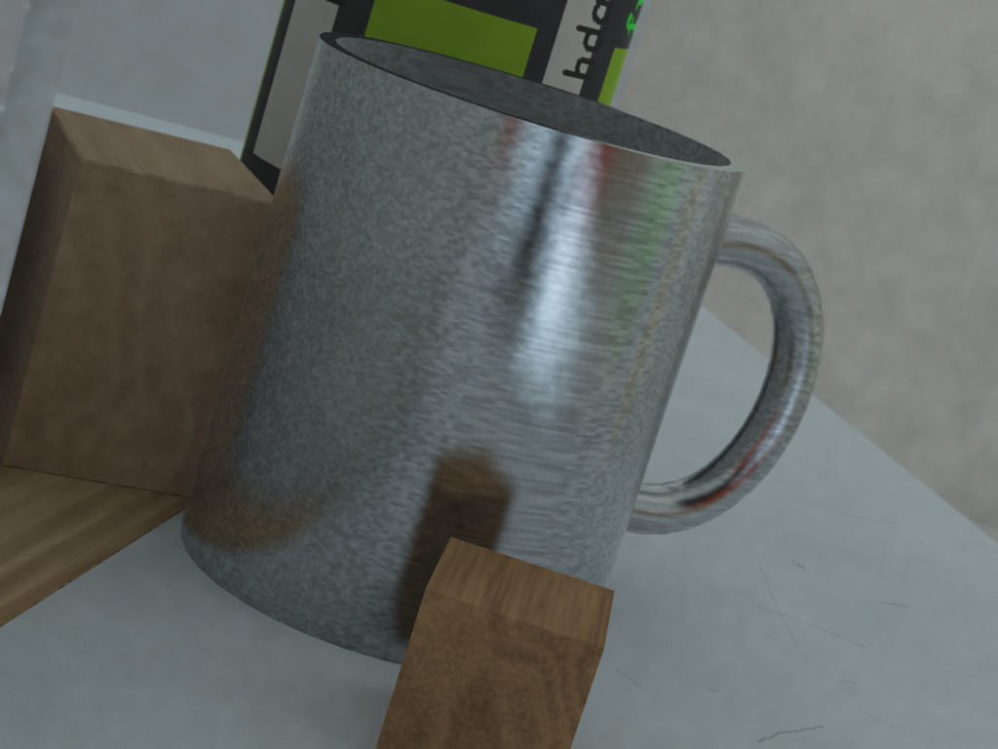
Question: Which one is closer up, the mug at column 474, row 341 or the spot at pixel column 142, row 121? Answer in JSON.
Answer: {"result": "mug at column 474, row 341"}

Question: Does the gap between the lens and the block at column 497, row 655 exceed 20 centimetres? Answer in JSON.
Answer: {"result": true}

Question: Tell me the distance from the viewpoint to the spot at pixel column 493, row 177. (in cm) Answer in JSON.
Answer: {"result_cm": 31}

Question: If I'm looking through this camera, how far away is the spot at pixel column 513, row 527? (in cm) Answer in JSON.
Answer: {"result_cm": 33}

